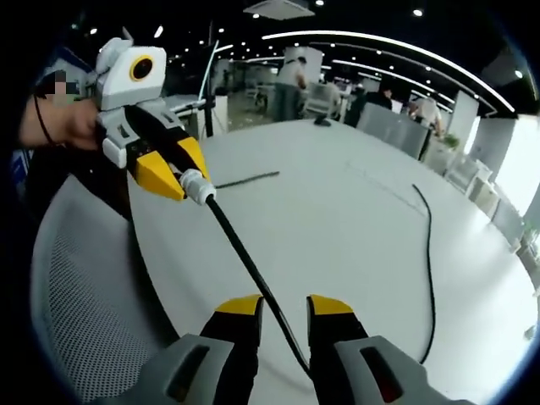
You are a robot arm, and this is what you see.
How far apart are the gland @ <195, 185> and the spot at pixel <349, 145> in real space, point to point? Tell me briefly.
Around 74 cm, point to point.
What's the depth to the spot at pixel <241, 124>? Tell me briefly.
I'd estimate 308 cm.
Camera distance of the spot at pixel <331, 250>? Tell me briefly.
28 cm.
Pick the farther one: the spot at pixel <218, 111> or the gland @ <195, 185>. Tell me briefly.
The spot at pixel <218, 111> lies farther out.
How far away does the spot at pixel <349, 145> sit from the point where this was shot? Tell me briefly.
I'd say 70 cm.
